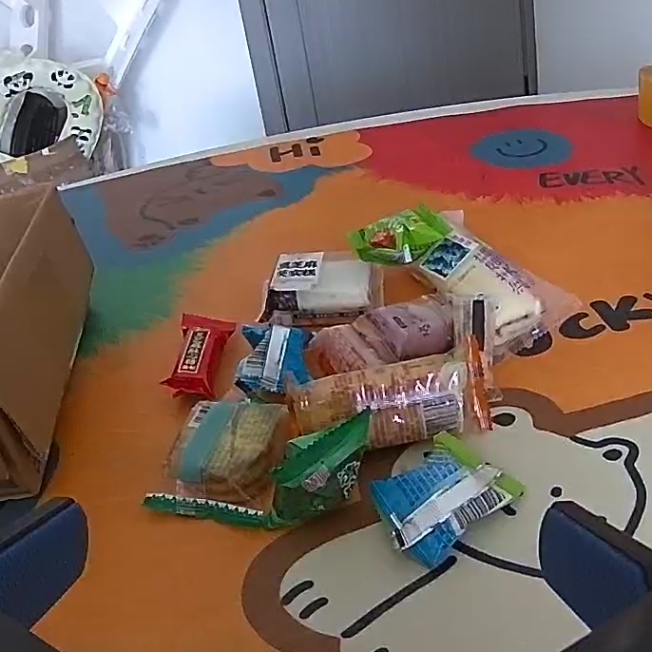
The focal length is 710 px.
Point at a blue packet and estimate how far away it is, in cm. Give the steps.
Location: (276, 362)
Endpoints: (273, 325), (273, 393)
Size in the image = 393 - 325 = 68 px
Physical size: about 3.8 cm
Distance from the camera = focal length * physical size / size in the image = 710 * 3.8 / 68 = 39.7 cm
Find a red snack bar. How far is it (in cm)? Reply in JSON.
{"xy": [206, 336], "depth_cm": 42.6}
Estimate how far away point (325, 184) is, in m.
0.610
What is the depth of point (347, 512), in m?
0.327
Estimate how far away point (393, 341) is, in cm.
38.7
